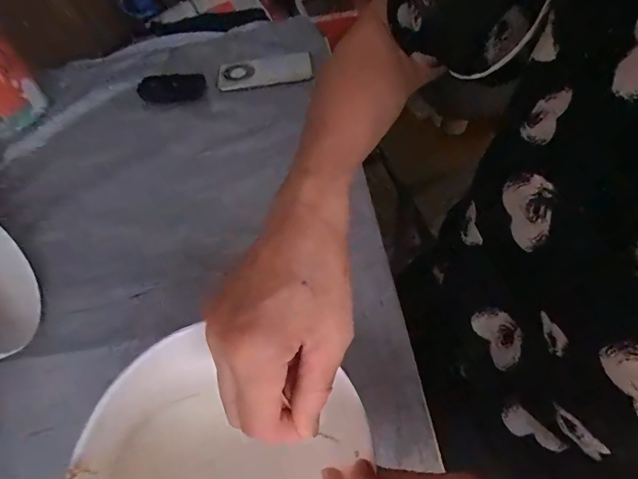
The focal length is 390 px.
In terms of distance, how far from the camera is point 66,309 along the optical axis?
17.18 inches

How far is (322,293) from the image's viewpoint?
20.1cm

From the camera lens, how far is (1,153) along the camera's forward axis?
1.957ft

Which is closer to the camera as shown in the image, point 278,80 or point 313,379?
point 313,379

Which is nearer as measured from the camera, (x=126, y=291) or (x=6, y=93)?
(x=126, y=291)

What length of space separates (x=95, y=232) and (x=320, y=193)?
41.7cm

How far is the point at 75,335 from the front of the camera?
41.9 centimetres

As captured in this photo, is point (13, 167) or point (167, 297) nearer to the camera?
point (167, 297)

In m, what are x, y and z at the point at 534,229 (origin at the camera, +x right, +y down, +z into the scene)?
(0.141, -0.006, 0.256)

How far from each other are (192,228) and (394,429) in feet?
1.080

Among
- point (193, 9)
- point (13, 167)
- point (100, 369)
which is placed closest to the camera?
point (100, 369)

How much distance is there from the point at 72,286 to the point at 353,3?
1252mm

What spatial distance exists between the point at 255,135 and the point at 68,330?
0.350 meters

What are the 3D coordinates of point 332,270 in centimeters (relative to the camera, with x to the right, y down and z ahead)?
(0.7, 1.6, 20.2)

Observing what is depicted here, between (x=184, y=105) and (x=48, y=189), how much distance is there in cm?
22.8

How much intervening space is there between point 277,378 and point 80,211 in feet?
1.521

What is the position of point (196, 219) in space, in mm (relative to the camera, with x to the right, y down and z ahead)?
(-159, -25, 505)

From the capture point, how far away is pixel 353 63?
1.031 ft

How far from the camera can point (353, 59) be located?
0.314m

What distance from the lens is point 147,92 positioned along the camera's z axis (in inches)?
24.81

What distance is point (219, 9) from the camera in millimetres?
1138

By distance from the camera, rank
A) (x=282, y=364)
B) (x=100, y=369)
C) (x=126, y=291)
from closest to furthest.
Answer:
(x=282, y=364) < (x=100, y=369) < (x=126, y=291)

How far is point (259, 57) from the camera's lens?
70.9 centimetres
